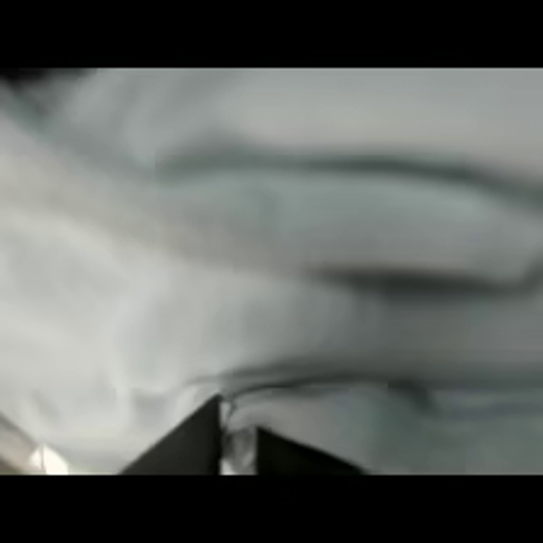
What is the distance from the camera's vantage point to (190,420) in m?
0.166

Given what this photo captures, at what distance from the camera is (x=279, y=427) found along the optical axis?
16.7 centimetres

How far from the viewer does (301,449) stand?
14.5cm

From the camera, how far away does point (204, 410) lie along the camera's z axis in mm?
173

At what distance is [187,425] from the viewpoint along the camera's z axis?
0.162 metres
